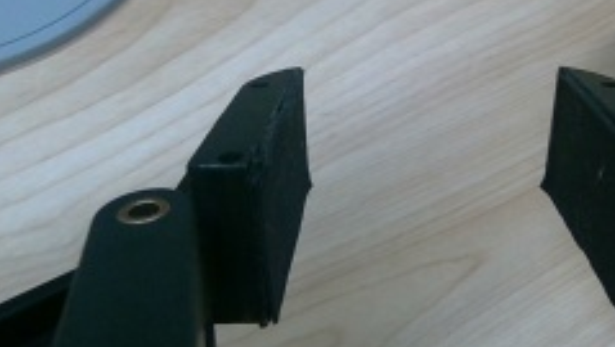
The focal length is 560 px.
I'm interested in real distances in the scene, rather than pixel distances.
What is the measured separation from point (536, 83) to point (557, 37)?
0.02 meters

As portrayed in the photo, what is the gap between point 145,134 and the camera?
0.18 meters

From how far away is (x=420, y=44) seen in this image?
0.644 feet

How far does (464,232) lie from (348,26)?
0.08m

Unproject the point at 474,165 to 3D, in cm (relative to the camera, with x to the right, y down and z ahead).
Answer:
(5.6, -0.2, 18.1)

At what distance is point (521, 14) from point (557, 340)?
0.392 ft

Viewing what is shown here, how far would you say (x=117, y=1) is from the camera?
0.20 metres

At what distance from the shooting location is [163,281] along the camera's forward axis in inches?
2.62

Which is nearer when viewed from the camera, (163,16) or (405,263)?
(405,263)

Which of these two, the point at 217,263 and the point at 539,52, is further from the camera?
the point at 539,52

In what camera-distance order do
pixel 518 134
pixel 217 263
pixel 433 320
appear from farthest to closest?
pixel 518 134
pixel 433 320
pixel 217 263

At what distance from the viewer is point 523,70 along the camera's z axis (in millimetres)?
194

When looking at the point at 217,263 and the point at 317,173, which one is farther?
the point at 317,173

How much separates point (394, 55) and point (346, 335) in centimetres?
9.6

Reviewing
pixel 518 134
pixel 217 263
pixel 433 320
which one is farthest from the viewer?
pixel 518 134

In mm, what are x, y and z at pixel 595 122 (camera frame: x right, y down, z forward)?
(48, -8, 87)

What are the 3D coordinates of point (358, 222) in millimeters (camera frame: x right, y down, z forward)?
(17, 15, 175)

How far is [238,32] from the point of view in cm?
19.6

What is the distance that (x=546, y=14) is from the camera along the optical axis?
20.3 cm

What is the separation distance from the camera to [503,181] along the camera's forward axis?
18.0 cm

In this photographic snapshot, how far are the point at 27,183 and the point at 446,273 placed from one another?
0.415ft

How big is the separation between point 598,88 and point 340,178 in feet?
0.32

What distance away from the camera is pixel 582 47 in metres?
0.20
